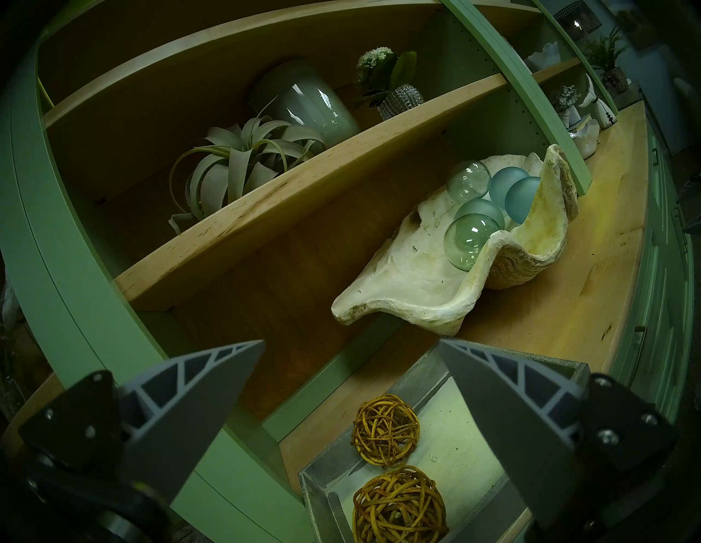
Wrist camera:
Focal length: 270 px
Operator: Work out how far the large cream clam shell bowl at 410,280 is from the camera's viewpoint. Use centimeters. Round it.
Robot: 51 cm
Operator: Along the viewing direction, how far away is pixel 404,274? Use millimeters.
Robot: 516 mm
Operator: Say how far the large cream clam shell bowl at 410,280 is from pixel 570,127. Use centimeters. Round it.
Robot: 97 cm
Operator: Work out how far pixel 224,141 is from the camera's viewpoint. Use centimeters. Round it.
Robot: 37 cm
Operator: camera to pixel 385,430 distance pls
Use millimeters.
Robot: 279 mm
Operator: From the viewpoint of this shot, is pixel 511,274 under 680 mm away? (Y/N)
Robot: Y
